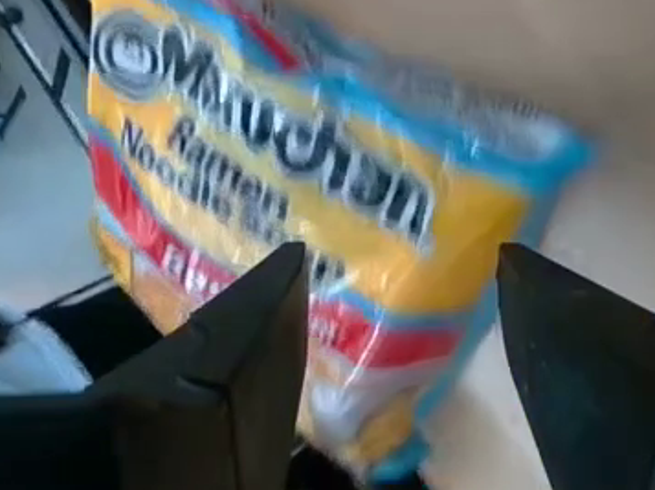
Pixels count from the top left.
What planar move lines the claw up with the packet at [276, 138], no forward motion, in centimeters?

left 2.8, up 1.9

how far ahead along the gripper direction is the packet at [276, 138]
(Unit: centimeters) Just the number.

2.0

